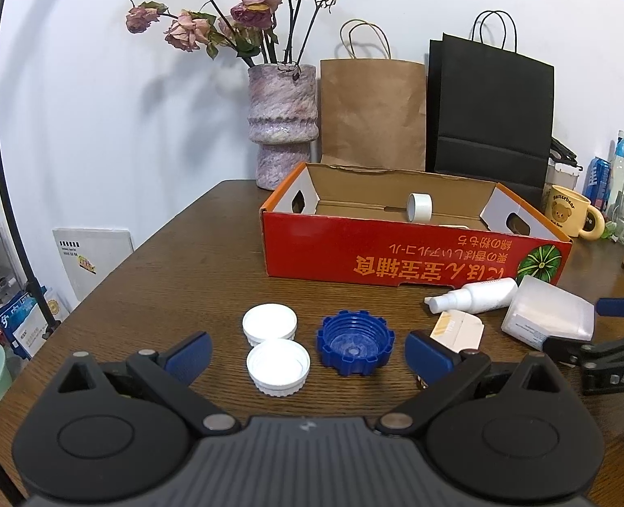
Of the black paper bag at (492, 118) and the red cardboard box at (412, 256), the camera is farther from the black paper bag.
Measured in 3D, the distance from the blue cap at (356, 347) to the white tape roll at (419, 207) is 0.270 m.
Ranking the brown paper bag at (372, 114) and the blue cap at (356, 347) by depth, the farther comes out as the brown paper bag.
Comparing the spot at pixel (433, 461) and the white tape roll at (419, 207), the more distant object is the white tape roll at (419, 207).
Checking the spot at pixel (266, 228) against the spot at pixel (413, 125), the farther from the camera turns out to be the spot at pixel (413, 125).
